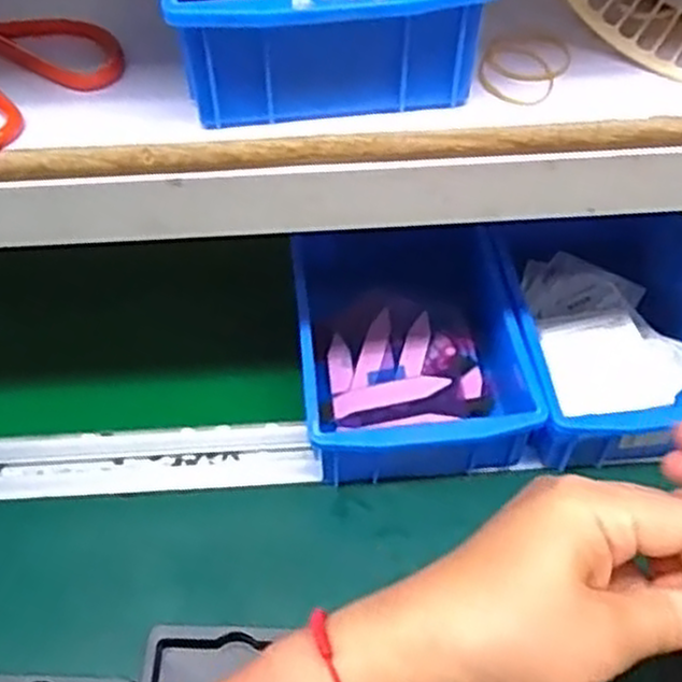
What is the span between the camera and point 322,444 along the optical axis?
45.0 centimetres

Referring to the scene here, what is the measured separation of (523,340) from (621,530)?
21.0 centimetres

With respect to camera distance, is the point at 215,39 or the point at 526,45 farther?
the point at 526,45

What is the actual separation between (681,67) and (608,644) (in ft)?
0.829

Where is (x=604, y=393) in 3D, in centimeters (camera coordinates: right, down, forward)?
(16.2, 3.1, 51.9)

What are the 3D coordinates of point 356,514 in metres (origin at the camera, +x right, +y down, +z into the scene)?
(0.009, 0.100, 0.493)

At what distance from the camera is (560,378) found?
0.520 m

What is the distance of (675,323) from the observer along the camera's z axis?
55.8cm

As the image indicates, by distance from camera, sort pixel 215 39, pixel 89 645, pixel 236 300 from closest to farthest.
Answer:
pixel 215 39, pixel 89 645, pixel 236 300

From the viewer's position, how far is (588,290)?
573 mm

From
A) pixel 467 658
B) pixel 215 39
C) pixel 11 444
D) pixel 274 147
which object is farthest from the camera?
pixel 11 444

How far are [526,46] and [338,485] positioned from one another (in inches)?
10.55

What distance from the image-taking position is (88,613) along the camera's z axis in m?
0.483

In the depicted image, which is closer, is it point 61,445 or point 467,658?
point 467,658

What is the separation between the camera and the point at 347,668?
277 mm

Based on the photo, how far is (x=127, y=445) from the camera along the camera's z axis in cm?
52.7

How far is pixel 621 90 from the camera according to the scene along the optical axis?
0.366 metres

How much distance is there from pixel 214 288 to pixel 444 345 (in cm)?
42.7

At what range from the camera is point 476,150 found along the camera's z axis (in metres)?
0.358

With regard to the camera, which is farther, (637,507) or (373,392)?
(373,392)

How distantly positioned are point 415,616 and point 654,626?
7.9 cm

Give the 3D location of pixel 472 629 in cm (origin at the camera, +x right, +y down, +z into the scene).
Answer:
(4.2, 9.3, 27.7)

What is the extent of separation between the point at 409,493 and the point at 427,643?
223 millimetres
